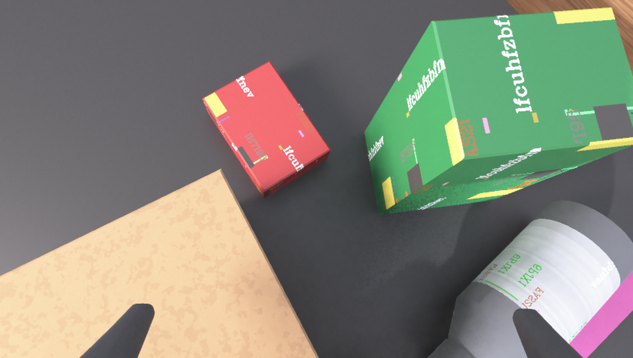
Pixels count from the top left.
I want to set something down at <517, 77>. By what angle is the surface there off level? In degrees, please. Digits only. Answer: 0
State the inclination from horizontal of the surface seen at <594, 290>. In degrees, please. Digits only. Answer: 22
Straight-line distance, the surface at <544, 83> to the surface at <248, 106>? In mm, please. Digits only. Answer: 145
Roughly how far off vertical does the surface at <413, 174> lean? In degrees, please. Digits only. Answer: 0
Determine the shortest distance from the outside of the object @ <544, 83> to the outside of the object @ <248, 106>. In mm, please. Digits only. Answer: 24
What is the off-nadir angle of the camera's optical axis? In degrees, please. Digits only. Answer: 14
